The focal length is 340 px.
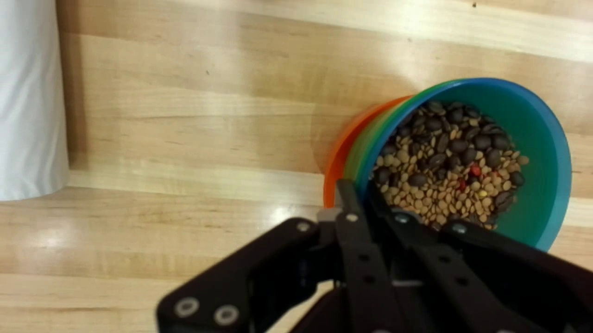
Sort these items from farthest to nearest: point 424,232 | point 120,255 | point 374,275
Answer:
point 120,255 → point 424,232 → point 374,275

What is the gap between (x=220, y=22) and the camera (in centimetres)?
22.0

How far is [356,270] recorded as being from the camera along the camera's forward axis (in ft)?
0.296

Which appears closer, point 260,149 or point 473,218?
point 473,218

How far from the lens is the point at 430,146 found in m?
0.203

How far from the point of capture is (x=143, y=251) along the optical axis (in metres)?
0.267

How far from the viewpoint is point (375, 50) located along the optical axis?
234mm

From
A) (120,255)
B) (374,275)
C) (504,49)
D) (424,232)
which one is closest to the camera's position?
(374,275)

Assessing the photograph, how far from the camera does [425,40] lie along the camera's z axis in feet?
0.768

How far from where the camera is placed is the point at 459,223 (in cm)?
12.1

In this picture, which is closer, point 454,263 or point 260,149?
point 454,263

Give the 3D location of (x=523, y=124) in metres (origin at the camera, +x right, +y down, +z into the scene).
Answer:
(0.124, -0.023, 0.186)

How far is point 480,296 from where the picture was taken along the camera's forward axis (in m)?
0.080

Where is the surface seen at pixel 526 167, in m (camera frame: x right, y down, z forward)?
(0.133, 0.001, 0.197)

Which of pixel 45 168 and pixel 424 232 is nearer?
pixel 424 232

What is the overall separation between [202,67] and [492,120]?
0.607 ft

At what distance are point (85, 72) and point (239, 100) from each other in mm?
101

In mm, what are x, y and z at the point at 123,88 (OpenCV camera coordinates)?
(-116, -52, 228)

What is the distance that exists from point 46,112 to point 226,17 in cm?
12.2

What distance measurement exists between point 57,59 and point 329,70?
0.169 m

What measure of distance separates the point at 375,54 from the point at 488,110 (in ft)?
0.267

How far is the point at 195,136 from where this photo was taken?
242 mm

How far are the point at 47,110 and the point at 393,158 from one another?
0.677ft
